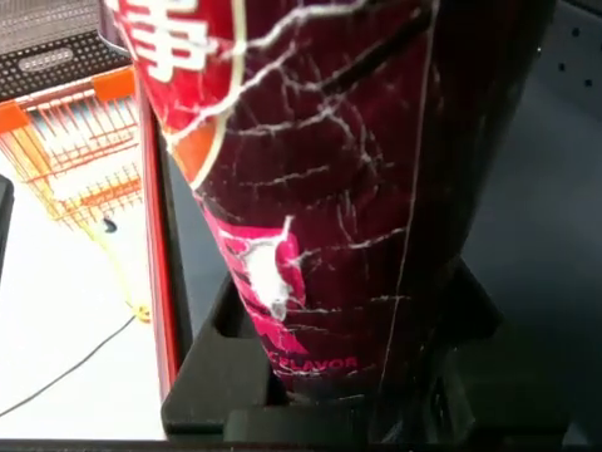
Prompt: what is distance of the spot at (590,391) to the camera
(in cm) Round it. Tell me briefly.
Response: The camera sees the spot at (590,391) at a depth of 17 centimeters.

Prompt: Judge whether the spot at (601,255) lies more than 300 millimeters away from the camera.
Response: no

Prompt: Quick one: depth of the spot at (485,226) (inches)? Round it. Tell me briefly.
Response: The distance between the lens and the spot at (485,226) is 9 inches.

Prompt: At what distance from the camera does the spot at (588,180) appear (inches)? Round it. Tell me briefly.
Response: The spot at (588,180) sits 9 inches from the camera.

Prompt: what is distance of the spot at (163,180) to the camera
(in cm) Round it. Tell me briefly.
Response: In this image, the depth of the spot at (163,180) is roughly 28 centimeters.

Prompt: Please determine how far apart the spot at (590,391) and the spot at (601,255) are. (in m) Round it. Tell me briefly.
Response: distance from the spot at (590,391) to the spot at (601,255) is roughly 0.08 meters

